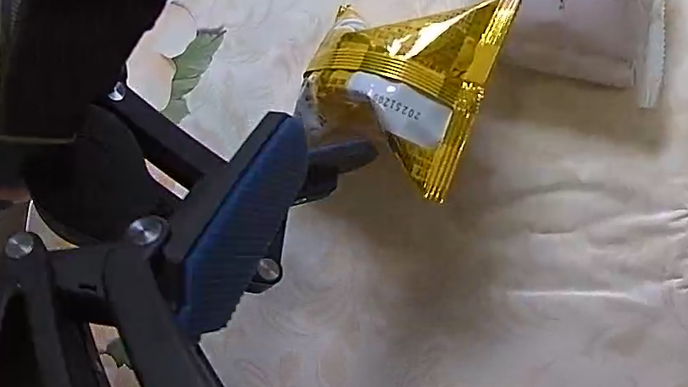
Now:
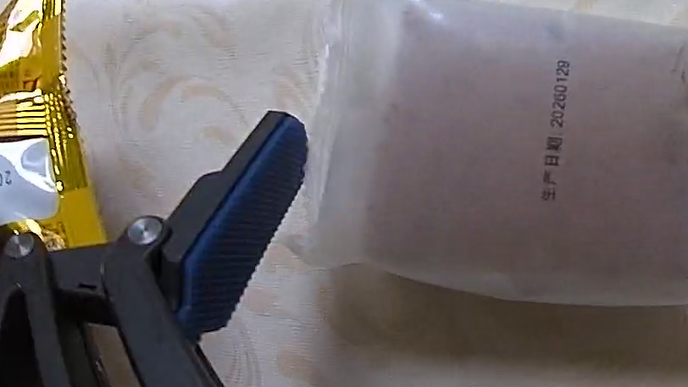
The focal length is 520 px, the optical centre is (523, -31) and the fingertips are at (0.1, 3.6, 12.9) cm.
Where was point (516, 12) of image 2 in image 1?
out of view
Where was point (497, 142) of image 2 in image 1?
out of view
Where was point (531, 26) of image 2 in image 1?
out of view
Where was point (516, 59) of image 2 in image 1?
out of view
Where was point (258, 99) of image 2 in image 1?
out of view
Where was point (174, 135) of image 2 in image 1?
[376, 4]
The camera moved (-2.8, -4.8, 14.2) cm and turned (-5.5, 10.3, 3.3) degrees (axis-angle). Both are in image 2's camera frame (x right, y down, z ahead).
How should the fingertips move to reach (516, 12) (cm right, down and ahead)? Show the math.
In image 1: out of view, so can't triangulate
Estimated depth: about 11.8 cm
Right of the camera = (x - centre x) * depth / focal length = (516 - 523) * 11.8 / 520 = -0.2 cm
Down from the camera = (y - centre y) * depth / focal length = (12 - (-31)) * 11.8 / 520 = 1.0 cm
From the fingertips = (right, down, depth) - fingertips = (-0.2, 1.0, 11.8) - (0.1, 3.6, 12.9) = (-0.3, -2.6, -1.1) cm
Between the fingers? no
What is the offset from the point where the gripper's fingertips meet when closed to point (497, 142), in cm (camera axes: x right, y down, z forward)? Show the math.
In image 1: out of view, so can't triangulate
Estimated depth: about 10.1 cm
Right of the camera = (x - centre x) * depth / focal length = (497 - 523) * 10.1 / 520 = -0.5 cm
Down from the camera = (y - centre y) * depth / focal length = (142 - (-31)) * 10.1 / 520 = 3.4 cm
From the fingertips = (right, down, depth) - fingertips = (-0.5, 3.4, 10.1) - (0.1, 3.6, 12.9) = (-0.6, -0.2, -2.8) cm
Between the fingers? maybe
